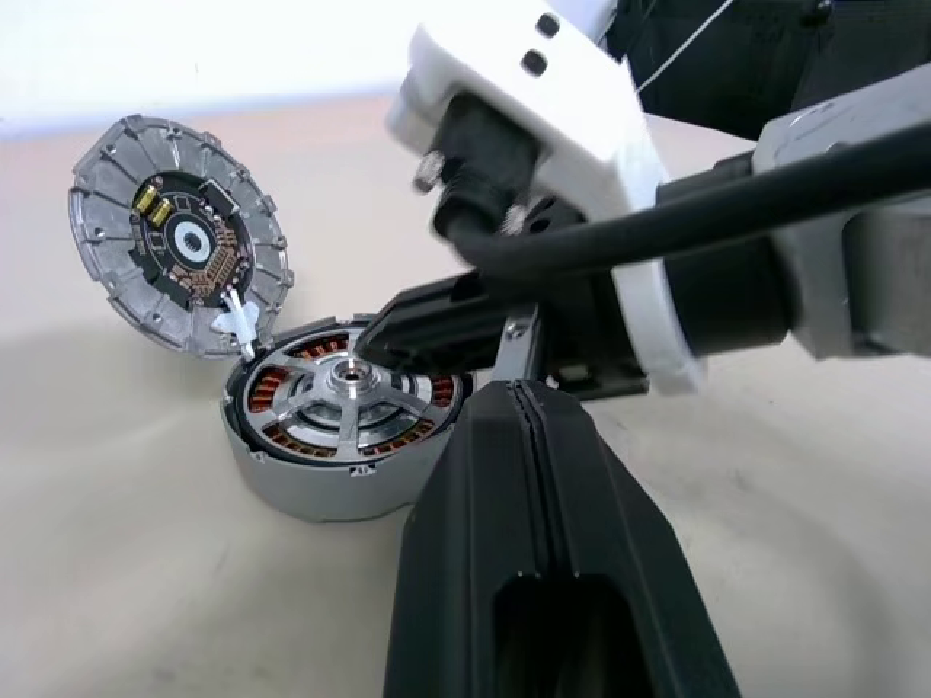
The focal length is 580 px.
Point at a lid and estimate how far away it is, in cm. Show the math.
Location: (176, 231)
Opposite edges: (93, 147), (271, 334)
Apparent span = √((271 − 93)² + (334 − 147)²) = 258 px
Physical span ≈ 9.0 cm
Depth = focal length × physical span / apparent span = 580 × 9.0 / 258 = 20.2 cm
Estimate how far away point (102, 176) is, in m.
0.188
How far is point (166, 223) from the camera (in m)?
0.212
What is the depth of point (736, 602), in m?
0.175
